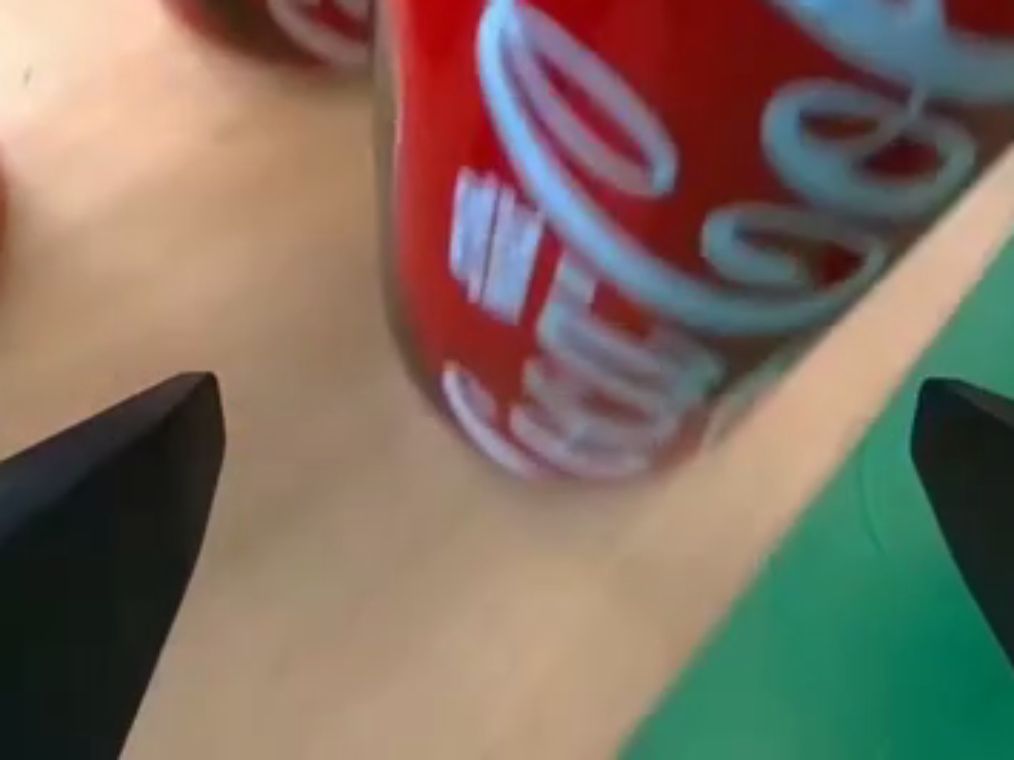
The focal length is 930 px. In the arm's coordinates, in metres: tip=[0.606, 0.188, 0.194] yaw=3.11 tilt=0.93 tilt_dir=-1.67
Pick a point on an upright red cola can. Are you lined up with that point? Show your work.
Upright red cola can: pixel (766, 75)
Spot straight below the gripper: (573, 416)
Gap right in the picture ≈ 0.005 m
Gap up in the picture ≈ 0.003 m
Picture right, in the arm's axes = (cos(yaw), sin(yaw)) = (cos(3.11), sin(3.11)) = (-1.000, 0.032)
Picture up, in the arm's axes = (-sin(yaw), cos(yaw)) = (-0.032, -1.000)
Move = gap right · picture right + gap up · picture up = 0.005 · (-1.000, 0.032) + 0.003 · (-0.032, -1.000) = (-0.005, -0.003) m
Target = tip + move = (0.606, 0.188) + (-0.005, -0.003) = (0.601, 0.185) m
Distance to move = √((-0.005)² + (-0.003)²) = 0.006 m
Lined up (within 0.02 m)? 0.006 < 0.02, so yes
